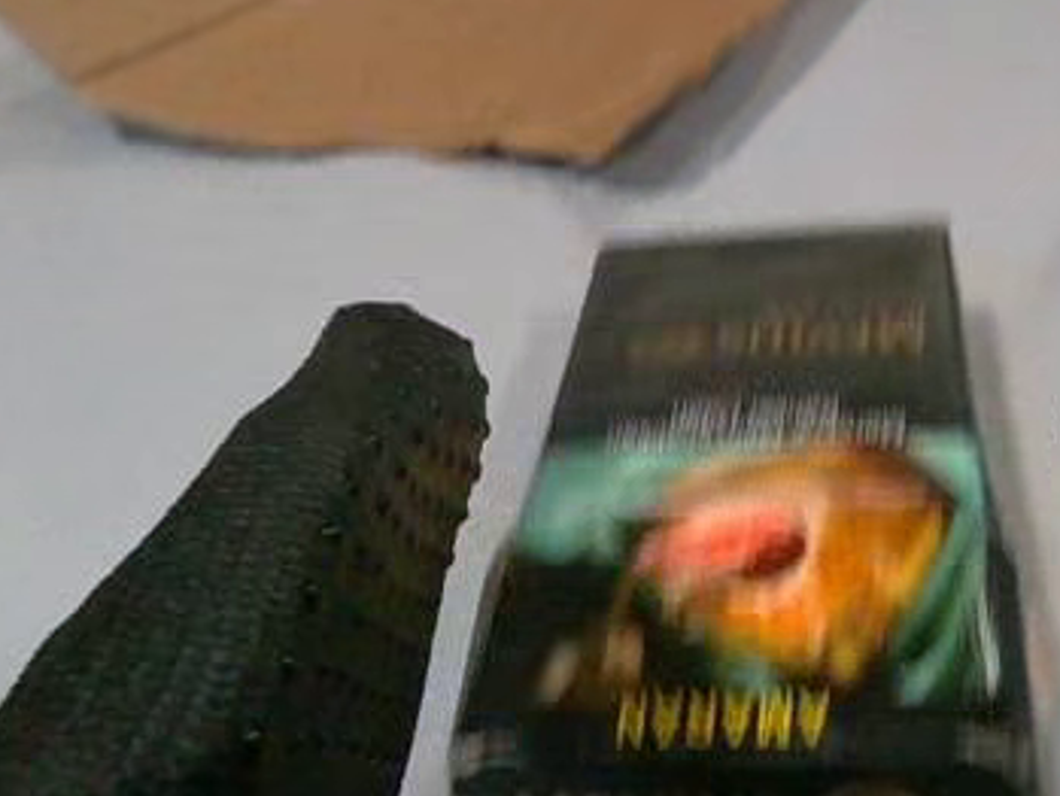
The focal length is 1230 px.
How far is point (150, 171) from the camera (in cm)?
29.4
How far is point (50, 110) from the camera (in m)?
0.34
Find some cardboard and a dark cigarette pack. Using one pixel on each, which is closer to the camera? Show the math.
Cardboard: pixel (451, 31), depth ≈ 33.5 cm
Dark cigarette pack: pixel (748, 645), depth ≈ 13.2 cm
Compare the depths: 13.2 < 33.5
Closer: dark cigarette pack
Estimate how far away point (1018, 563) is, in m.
0.16
